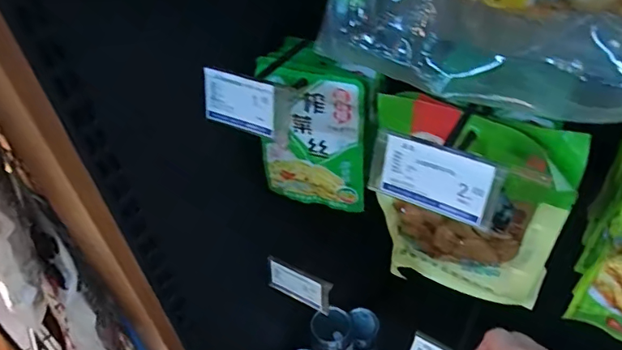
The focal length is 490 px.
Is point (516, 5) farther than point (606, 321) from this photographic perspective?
No

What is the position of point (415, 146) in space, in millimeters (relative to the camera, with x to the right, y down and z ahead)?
(63, -17, 294)

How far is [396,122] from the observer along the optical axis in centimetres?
38.9

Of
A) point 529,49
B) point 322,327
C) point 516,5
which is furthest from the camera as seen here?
point 322,327

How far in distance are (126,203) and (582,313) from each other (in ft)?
1.300

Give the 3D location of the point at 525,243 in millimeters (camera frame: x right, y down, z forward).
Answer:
(172, 55, 388)

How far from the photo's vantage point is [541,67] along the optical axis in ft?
0.780

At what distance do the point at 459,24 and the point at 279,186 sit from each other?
31.1 centimetres

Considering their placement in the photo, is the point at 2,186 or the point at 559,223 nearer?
the point at 559,223

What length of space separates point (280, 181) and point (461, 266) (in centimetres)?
20.0

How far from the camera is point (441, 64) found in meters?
0.250

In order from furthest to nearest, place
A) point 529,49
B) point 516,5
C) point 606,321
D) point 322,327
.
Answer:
point 322,327
point 606,321
point 529,49
point 516,5

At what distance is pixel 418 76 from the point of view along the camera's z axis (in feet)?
0.831

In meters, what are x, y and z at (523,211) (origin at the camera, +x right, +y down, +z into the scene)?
(0.161, 0.027, 0.367)

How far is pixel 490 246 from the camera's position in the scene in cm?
41.2

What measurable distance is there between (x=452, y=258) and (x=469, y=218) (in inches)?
6.59

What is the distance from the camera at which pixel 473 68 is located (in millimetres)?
248

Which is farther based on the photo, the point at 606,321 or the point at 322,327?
the point at 322,327

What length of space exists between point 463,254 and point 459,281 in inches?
1.64

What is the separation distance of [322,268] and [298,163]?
0.670 meters

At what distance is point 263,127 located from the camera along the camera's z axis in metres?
0.360

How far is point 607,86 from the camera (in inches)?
8.82

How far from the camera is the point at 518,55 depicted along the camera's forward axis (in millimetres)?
241
